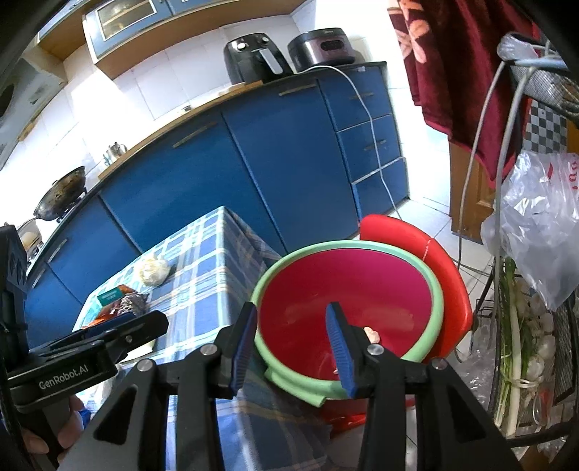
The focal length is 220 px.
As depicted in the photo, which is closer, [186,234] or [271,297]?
[271,297]

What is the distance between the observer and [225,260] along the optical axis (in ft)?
1.039

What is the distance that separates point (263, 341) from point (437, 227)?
101.9 cm

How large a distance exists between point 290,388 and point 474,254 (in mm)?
942

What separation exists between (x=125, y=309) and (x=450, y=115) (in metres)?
0.837

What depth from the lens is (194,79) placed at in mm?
815

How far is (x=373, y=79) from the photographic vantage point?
0.716 meters

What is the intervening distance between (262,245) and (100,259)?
59.4 centimetres

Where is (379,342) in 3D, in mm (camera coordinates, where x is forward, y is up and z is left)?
(408, -191, -185)

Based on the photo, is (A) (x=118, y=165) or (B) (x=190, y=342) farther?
(A) (x=118, y=165)

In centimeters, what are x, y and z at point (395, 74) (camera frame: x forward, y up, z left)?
(67.8, 79.7, -47.4)

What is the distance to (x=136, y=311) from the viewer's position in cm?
26.5

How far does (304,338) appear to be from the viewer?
15.55 inches

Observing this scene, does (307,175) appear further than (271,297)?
Yes

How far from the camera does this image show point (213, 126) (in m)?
0.580

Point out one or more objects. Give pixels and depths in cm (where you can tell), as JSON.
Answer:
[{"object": "wire rack", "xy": [525, 326]}, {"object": "red stool", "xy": [449, 290], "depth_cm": 22.7}, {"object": "crumpled paper ball", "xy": [155, 271], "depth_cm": 31.3}]

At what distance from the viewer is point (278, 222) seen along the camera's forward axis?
84.1 cm

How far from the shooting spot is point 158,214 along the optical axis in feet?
2.027
